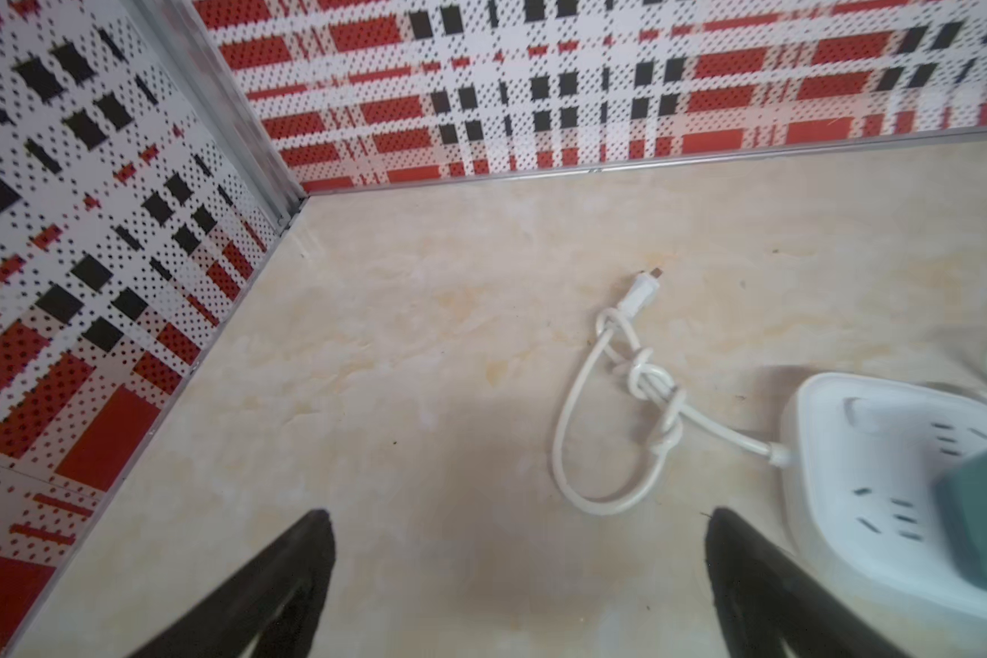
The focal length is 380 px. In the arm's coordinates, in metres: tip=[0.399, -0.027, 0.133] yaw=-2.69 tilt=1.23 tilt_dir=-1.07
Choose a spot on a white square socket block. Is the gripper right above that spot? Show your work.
White square socket block: at (884, 450)
Going straight down, the gripper lands at: (549, 614)
Gap right in the picture ≈ 0.168 m
Gap up in the picture ≈ 0.052 m
Picture right, in the arm's axes = (cos(yaw), sin(yaw)) = (cos(-2.69), sin(-2.69)) = (-0.900, -0.436)
Picture up, in the arm's axes = (-sin(yaw), cos(yaw)) = (0.436, -0.900)
Move = gap right × picture right + gap up × picture up = 0.168 × (-0.900, -0.436) + 0.052 × (0.436, -0.900) = (-0.129, -0.120) m
New position = tip + move = (0.399, -0.027) + (-0.129, -0.120) = (0.270, -0.147) m
Length of the move = √((-0.129)² + (-0.120)²) = 0.176 m
Lined up (within 0.02 m)? 0.176 ≥ 0.02, so no
